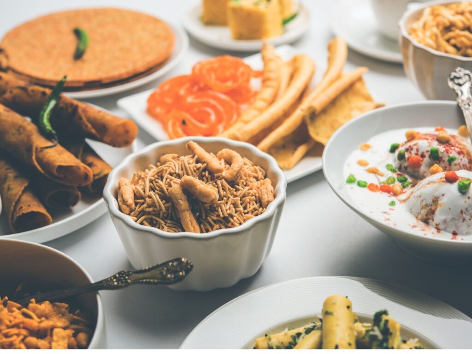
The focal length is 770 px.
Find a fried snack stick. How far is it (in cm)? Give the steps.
Position in the image: (307, 102)
Opposite edges: (266, 150), (346, 45)
Span in pixels = √((346 - 266)² + (150 - 45)²) = 132 px
True span ≈ 12.0 cm
Depth = focal length × true span / span in pixels = 770 × 12.0 / 132 = 70.0 cm
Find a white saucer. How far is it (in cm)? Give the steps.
Position in the image: (241, 45)
Opposite edges: (185, 28), (306, 31)
Span in pixels = √((306 - 185)² + (31 - 28)²) = 121 px
True span ≈ 13.9 cm
Depth = focal length × true span / span in pixels = 770 × 13.9 / 121 = 88.5 cm
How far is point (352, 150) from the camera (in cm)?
62.1
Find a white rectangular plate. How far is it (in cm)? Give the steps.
Position in the image: (161, 134)
Opposite edges: (118, 100), (321, 147)
Span in pixels = √((321 - 118)² + (147 - 100)²) = 208 px
True span ≈ 19.5 cm
Depth = focal length × true span / span in pixels = 770 × 19.5 / 208 = 72.2 cm
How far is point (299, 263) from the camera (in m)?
0.580
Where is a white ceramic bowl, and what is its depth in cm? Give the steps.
Position in the image: (207, 247)
Opposite edges: (104, 200), (273, 238)
Span in pixels = √((273 - 104)² + (238 - 200)²) = 173 px
True span ≈ 11.8 cm
Depth = focal length × true span / span in pixels = 770 × 11.8 / 173 = 52.5 cm
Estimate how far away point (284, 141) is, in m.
0.674
